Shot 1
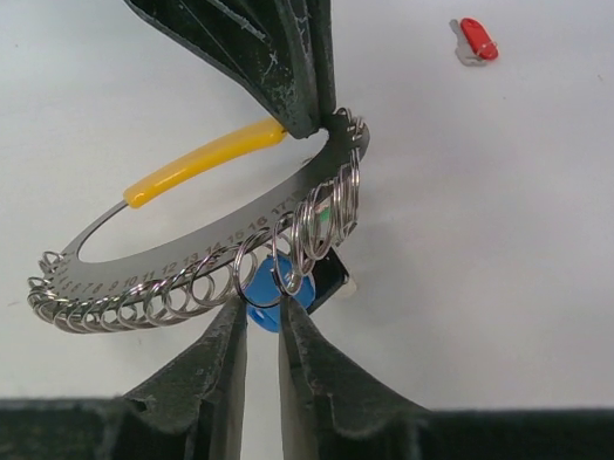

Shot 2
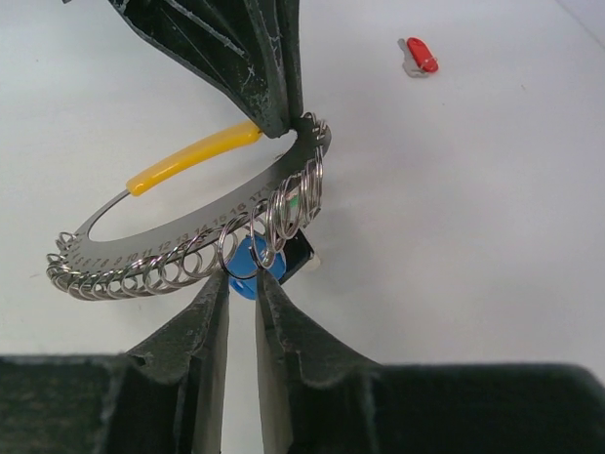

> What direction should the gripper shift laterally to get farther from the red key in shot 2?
Left
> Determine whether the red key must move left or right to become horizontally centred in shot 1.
Left
